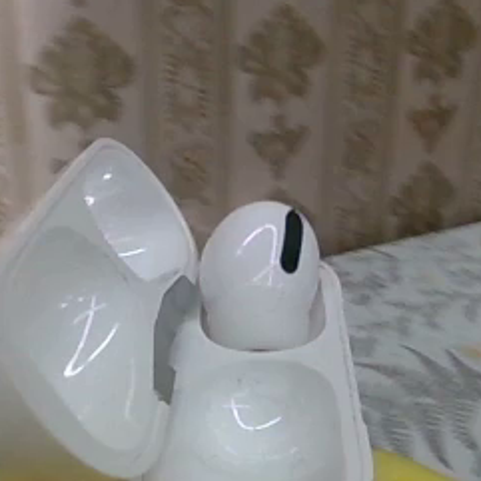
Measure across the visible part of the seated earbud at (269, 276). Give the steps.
Actual size ≈ 1.4 cm
Edges: (200, 276), (318, 276)
Size in pixels = 318 - 200 = 118 px
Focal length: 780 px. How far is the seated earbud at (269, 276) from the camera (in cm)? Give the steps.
Depth = focal length × actual size / size in pixels = 780 × 1.4 / 118 = 9.3 cm
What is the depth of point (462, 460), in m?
0.415
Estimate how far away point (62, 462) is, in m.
0.059
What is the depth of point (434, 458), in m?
0.416
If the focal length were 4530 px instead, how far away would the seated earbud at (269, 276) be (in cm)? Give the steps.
Depth = focal length × actual size / size in pixels = 4530 × 1.4 / 118 = 53.7 cm
